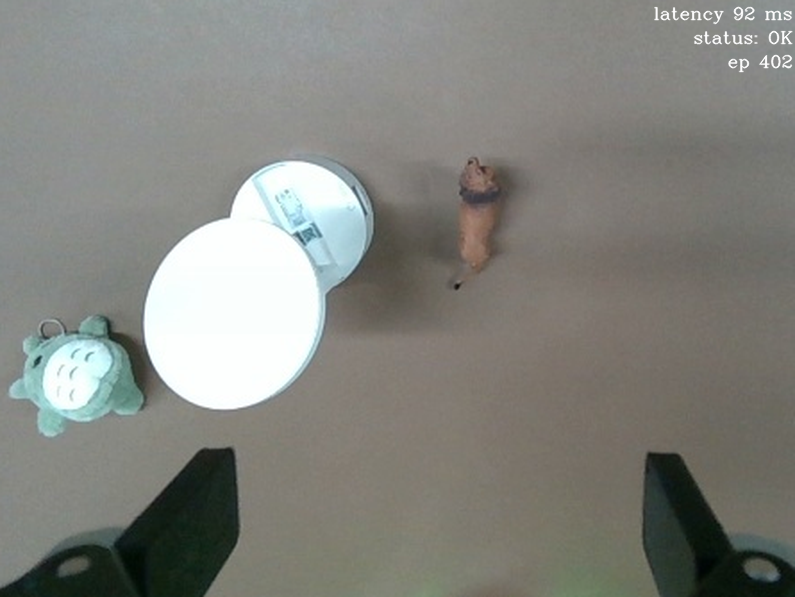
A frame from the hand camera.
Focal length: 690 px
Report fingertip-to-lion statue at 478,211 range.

40.0 cm, roughly.

